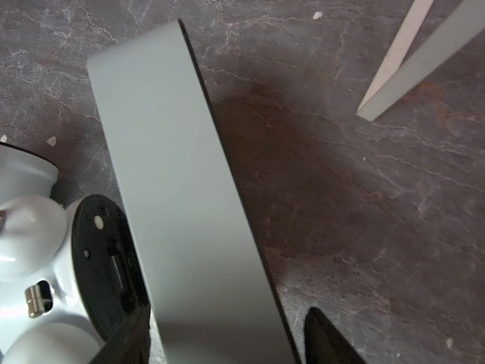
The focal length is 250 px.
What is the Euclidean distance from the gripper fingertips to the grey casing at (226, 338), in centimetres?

1.3 centimetres.

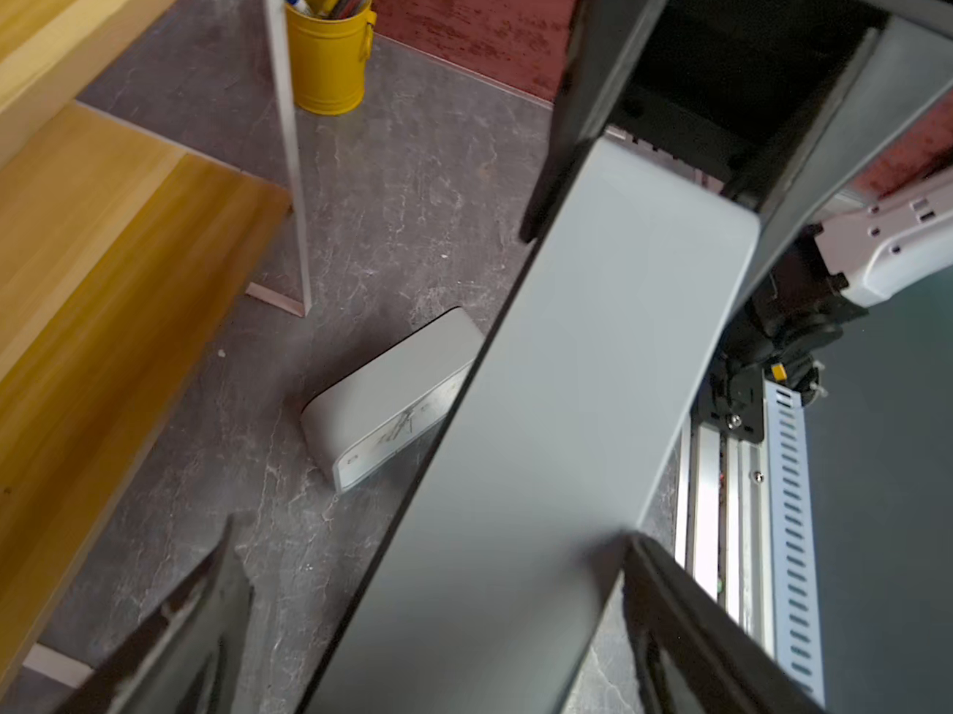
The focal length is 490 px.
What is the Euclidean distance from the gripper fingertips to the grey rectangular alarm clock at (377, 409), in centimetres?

24.3 centimetres.

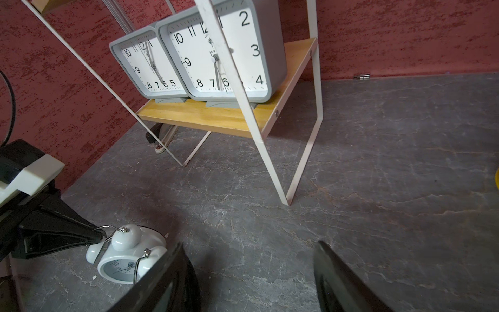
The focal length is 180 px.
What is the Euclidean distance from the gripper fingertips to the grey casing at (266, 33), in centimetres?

16.6 centimetres.

